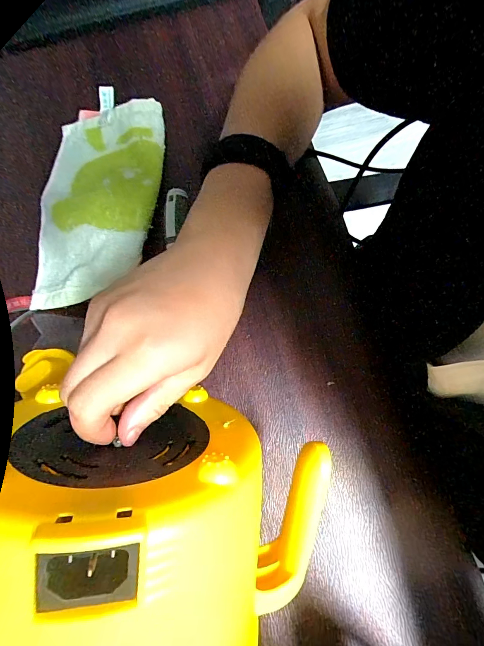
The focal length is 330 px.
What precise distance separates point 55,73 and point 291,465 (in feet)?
1.766

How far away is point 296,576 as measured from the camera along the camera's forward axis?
20.7 centimetres

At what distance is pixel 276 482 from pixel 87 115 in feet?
1.544

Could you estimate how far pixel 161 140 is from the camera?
0.390m

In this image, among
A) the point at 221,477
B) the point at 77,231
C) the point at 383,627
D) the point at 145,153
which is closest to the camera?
the point at 221,477

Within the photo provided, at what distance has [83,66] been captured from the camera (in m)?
0.402

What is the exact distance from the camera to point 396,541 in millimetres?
272

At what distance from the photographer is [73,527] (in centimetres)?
10.8

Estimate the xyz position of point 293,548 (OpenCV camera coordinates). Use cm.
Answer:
(3.3, 14.5, 21.2)

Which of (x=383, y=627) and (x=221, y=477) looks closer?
(x=221, y=477)

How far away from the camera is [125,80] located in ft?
1.377

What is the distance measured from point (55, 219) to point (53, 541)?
1.087ft

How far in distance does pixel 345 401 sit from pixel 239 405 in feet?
0.324

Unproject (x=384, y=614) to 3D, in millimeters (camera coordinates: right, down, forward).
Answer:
(112, 229, 259)

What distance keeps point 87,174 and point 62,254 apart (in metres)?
0.100

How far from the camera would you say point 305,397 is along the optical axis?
306 millimetres

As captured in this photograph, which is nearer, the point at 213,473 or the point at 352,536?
the point at 213,473

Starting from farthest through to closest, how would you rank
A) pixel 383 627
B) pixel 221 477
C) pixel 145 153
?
1. pixel 145 153
2. pixel 383 627
3. pixel 221 477

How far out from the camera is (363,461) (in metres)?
0.291

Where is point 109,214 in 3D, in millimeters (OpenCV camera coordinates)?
(-137, -112, 341)

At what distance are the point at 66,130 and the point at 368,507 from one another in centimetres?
52.9

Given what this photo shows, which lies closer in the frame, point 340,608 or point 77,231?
point 340,608

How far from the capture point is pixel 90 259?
33.1 centimetres
